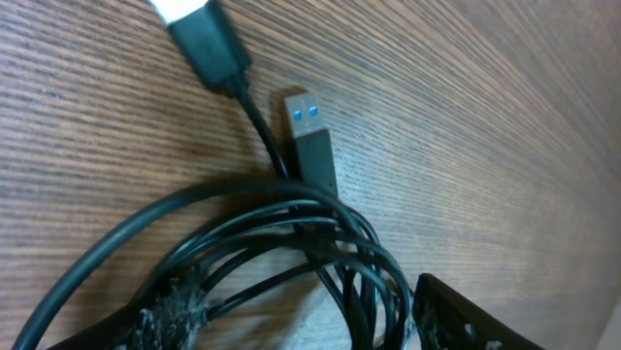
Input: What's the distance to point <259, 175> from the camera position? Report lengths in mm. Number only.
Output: 104
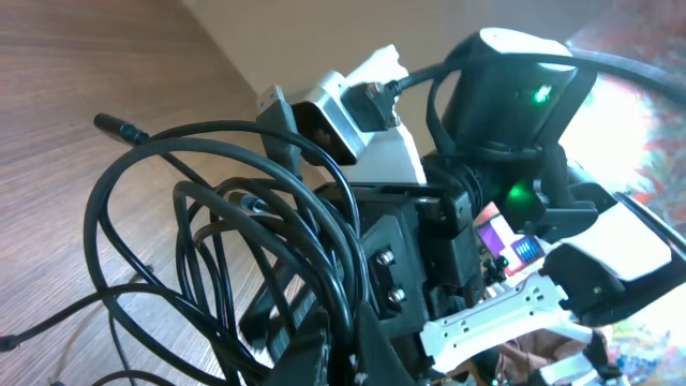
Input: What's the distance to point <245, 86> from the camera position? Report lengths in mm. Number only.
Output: 873
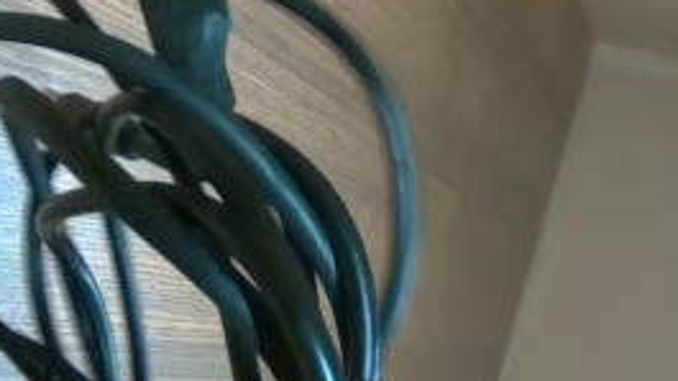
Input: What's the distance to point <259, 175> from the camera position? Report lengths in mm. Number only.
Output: 99
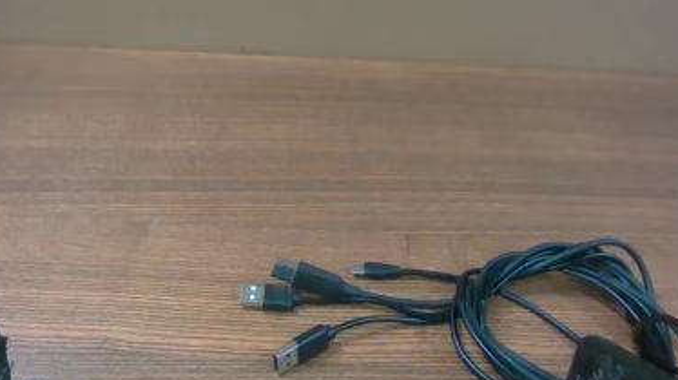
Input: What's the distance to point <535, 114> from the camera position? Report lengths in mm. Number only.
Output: 533
